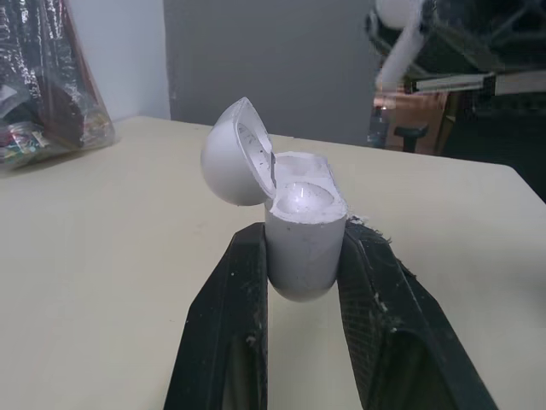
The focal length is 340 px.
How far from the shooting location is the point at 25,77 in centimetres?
44.2

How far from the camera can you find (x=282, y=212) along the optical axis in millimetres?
79

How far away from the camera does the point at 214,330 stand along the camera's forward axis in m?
0.060

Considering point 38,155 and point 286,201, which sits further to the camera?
point 38,155

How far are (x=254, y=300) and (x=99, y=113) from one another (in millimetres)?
564

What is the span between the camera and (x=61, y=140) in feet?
1.538

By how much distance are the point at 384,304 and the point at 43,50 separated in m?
0.570

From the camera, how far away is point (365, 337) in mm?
67

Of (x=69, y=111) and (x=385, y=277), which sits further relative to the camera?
(x=69, y=111)

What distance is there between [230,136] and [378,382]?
0.197 ft

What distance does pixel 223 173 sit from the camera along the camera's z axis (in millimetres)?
80

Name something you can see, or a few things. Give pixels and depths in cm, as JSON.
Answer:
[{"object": "white earbud case", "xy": [304, 226], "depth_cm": 7.5}]

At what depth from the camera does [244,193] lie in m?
0.084

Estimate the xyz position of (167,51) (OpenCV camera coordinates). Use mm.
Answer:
(-255, -374, 810)

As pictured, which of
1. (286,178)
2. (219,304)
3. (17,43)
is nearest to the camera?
(219,304)

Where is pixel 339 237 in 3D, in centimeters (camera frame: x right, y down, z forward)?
(1.6, 0.7, 8.1)

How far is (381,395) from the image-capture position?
0.213ft

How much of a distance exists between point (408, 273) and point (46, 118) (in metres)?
0.526
